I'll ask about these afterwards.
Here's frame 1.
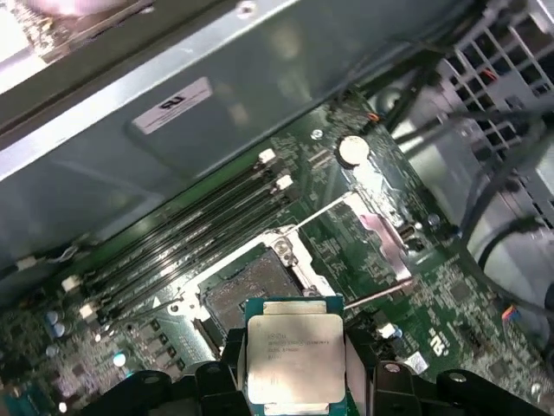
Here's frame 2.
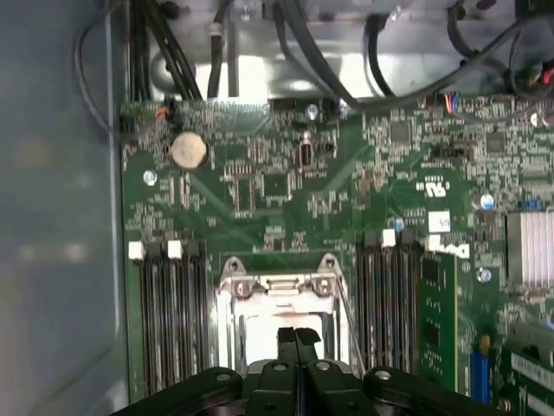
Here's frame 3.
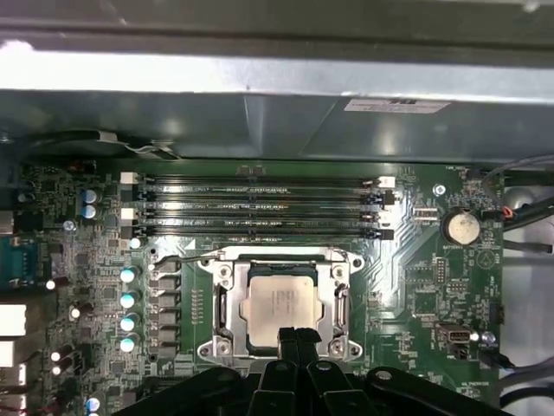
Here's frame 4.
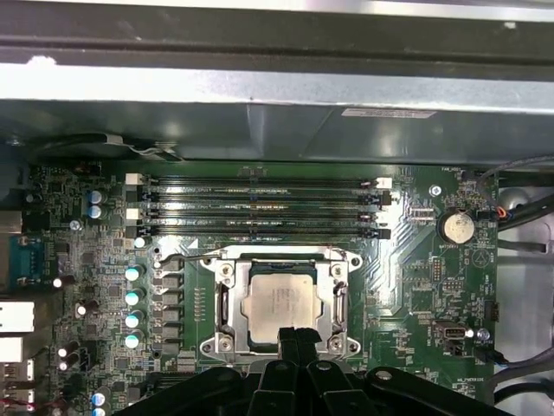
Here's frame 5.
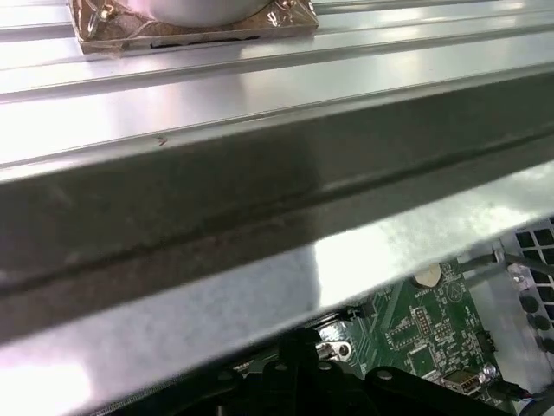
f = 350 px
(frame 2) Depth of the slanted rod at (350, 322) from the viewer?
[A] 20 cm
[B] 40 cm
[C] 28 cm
A
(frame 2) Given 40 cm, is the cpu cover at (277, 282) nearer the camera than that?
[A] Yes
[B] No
A
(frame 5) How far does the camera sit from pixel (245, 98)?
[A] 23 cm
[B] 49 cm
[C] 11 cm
A
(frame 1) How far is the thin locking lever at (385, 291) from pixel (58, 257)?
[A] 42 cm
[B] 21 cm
B
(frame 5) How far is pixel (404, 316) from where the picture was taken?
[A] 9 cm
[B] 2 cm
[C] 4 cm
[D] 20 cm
D
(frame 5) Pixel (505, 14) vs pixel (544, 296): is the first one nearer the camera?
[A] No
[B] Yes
A
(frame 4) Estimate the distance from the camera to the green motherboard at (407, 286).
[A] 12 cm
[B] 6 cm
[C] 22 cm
C
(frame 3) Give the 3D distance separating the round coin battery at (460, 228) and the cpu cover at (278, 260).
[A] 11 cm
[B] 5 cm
A
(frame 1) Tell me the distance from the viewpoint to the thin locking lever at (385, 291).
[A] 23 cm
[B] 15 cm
A
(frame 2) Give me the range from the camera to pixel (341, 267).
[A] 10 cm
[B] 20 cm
B
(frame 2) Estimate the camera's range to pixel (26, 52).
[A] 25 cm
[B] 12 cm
B
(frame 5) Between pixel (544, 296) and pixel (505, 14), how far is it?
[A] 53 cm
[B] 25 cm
B
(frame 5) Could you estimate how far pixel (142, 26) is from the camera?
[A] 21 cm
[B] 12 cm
A
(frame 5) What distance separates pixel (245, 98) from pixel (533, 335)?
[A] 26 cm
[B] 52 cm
A
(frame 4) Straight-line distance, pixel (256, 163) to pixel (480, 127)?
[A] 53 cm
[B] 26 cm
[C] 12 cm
C
